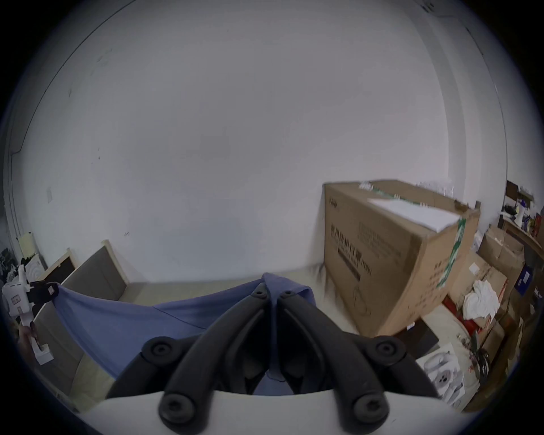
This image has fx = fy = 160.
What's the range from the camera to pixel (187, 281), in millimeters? It's about 920 millimeters away.
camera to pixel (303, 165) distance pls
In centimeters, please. Maybe 75.8 centimeters.
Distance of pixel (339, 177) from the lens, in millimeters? Looks like 793 millimeters.
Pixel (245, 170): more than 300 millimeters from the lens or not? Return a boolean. True
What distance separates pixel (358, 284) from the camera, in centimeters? About 51.7 centimeters.
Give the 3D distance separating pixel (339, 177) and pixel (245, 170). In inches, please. Looks like 19.4 inches.
